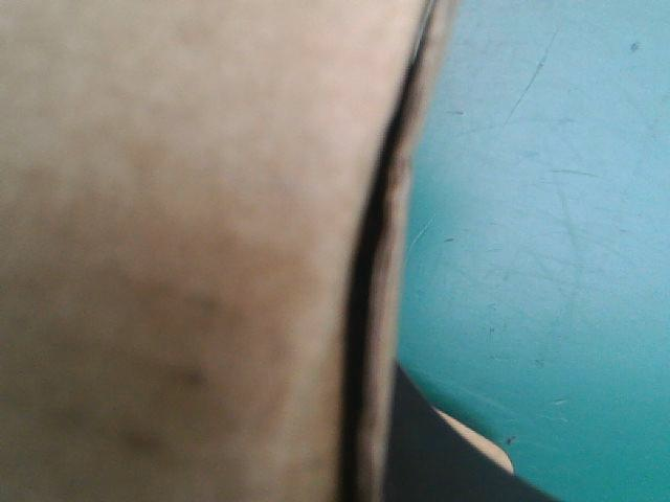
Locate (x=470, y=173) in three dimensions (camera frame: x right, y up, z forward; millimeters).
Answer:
(59, 23, 224)

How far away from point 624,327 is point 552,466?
7.5cm

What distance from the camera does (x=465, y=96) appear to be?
0.219 m

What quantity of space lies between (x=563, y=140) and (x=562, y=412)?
12.4 cm

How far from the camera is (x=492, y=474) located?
6.5 centimetres

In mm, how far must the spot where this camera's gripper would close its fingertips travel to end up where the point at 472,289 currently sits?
126

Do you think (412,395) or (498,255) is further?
(498,255)

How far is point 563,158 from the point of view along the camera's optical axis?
219 millimetres

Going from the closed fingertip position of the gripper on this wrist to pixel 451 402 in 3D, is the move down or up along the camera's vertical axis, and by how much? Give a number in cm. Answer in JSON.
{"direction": "down", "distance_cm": 5.0}

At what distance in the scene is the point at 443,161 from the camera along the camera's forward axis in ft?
0.735

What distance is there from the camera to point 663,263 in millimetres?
224

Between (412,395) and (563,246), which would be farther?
(563,246)

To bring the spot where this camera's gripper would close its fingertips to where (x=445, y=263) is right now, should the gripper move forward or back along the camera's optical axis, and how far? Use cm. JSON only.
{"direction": "forward", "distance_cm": 10.9}

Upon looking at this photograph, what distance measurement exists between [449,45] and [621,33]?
68 millimetres

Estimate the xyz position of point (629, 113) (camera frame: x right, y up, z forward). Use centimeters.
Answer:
(12.1, 4.7, 21.4)

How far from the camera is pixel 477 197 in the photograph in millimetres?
225

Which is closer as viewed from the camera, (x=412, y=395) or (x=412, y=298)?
(x=412, y=395)

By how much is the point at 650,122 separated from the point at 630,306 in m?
0.079

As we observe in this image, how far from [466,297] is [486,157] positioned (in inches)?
2.48

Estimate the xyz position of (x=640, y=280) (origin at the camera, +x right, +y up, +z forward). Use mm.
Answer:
(133, -23, 226)

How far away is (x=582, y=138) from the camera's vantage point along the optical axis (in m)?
0.217

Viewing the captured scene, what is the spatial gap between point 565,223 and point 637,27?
0.271 ft

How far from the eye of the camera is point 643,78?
0.211 metres

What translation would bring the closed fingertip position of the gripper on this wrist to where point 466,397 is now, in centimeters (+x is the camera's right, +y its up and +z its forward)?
(6.1, -4.8, 12.1)

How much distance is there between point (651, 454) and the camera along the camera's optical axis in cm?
24.2
